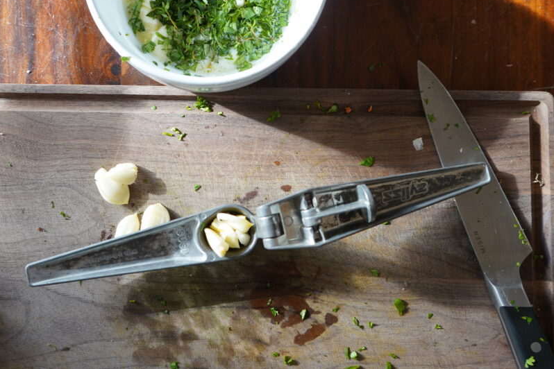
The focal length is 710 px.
Width of the garlic press handle at pixel column 358, row 205 greater than 10 mm? (yes/no)
yes

Along the viewing direction, how far away is the garlic press handle at pixel column 358, row 205 (millimeters)?
The estimated depth of the garlic press handle at pixel column 358, row 205 from the camera is 477 mm.

So which is larger, the garlic press handle at pixel column 358, row 205 or else the metal garlic press at pixel column 267, row 227?
Comparing the garlic press handle at pixel column 358, row 205 and the metal garlic press at pixel column 267, row 227, the one that measures more along its longest axis is the metal garlic press.

check: width of the metal garlic press at pixel column 267, row 227 < 13 mm? (yes/no)
no

